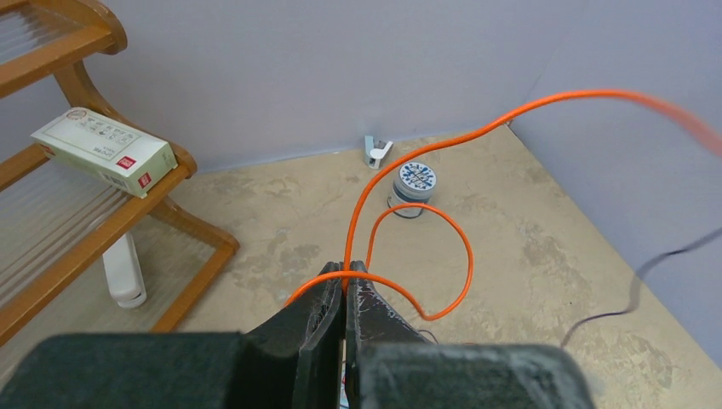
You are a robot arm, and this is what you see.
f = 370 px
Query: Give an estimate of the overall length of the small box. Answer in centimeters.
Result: 11.8 cm
